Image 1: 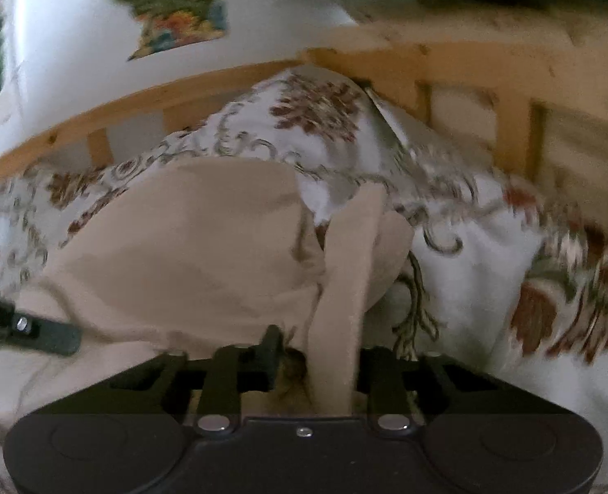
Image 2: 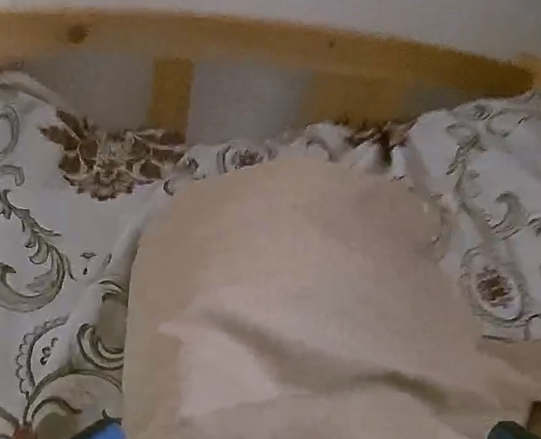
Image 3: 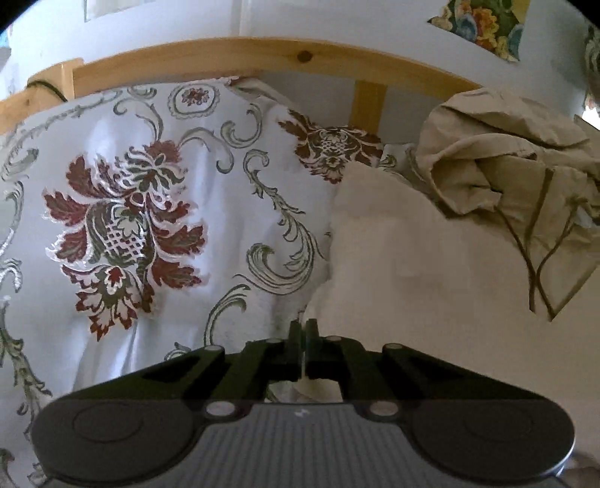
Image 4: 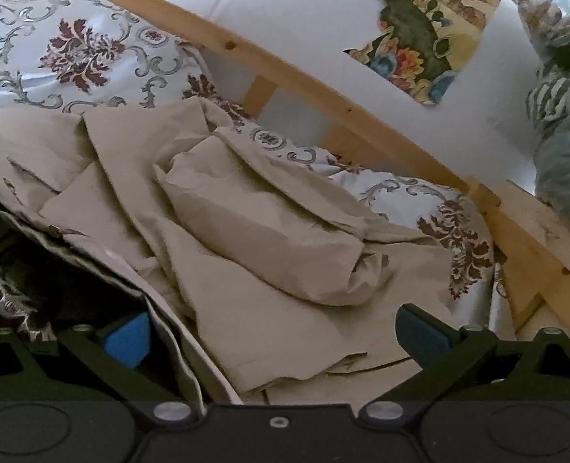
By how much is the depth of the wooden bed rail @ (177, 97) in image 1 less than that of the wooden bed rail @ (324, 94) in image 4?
14.0 cm
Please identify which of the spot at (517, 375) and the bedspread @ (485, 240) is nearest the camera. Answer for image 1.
the spot at (517, 375)
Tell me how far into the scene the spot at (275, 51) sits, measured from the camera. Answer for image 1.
63.0 cm
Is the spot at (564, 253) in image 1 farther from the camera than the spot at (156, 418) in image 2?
no
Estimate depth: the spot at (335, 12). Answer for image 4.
68.9 cm
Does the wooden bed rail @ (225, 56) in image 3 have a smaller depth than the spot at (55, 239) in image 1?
yes
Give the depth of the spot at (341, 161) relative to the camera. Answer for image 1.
38.1 cm
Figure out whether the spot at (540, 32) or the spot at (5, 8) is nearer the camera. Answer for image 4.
the spot at (5, 8)
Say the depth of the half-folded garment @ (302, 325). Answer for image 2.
26.2 cm
